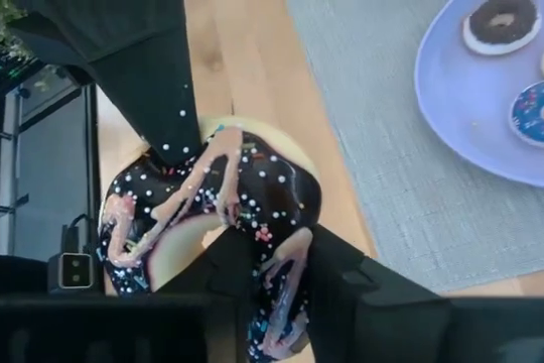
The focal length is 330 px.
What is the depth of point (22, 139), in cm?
240.4
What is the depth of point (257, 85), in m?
0.392
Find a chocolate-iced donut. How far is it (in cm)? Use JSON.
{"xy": [501, 26], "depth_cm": 26.5}
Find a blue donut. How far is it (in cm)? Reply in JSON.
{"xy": [537, 107], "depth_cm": 23.7}
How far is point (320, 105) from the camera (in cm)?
34.7
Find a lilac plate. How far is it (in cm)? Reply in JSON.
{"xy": [469, 85], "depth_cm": 28.0}
